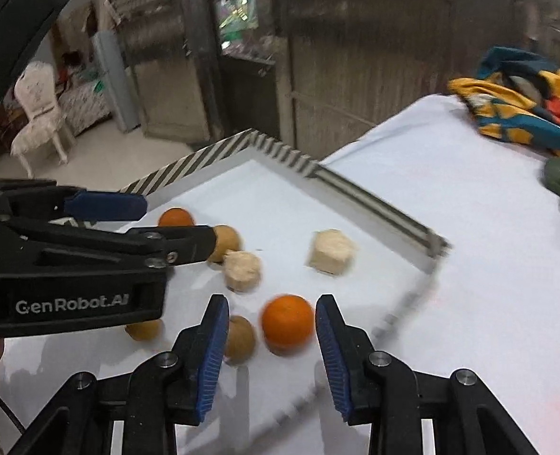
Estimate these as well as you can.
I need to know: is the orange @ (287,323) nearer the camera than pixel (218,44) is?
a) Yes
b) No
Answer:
a
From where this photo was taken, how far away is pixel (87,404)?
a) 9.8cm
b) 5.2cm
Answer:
b
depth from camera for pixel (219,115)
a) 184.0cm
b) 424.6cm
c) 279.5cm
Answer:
a
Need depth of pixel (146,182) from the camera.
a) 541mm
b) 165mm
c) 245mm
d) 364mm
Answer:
c
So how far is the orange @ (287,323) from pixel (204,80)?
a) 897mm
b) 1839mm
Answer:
b
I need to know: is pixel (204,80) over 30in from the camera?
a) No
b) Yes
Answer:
b
